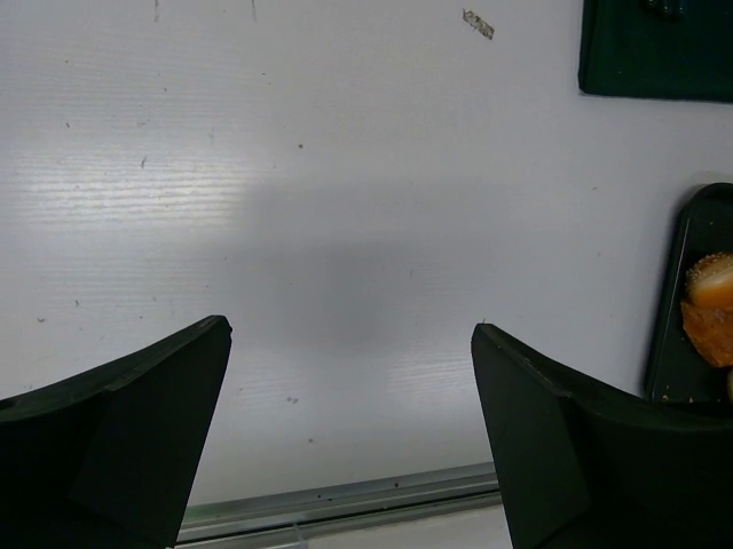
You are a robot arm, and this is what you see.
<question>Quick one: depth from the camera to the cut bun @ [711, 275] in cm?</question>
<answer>Around 40.5 cm</answer>
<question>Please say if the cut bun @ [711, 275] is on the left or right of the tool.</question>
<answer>Right</answer>
